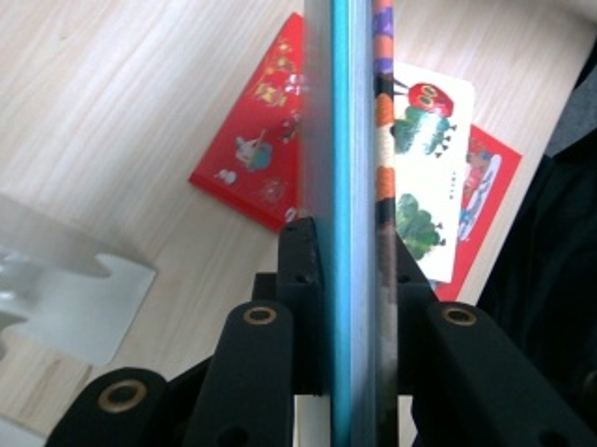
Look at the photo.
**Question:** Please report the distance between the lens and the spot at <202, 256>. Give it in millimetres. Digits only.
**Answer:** 330

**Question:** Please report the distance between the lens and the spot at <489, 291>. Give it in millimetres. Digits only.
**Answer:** 449

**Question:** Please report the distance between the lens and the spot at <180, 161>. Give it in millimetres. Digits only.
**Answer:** 334

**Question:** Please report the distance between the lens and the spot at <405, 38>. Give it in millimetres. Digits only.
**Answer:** 378

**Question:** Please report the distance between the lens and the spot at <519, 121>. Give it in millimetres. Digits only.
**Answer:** 388

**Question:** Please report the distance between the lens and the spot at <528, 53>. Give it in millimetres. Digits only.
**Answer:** 396

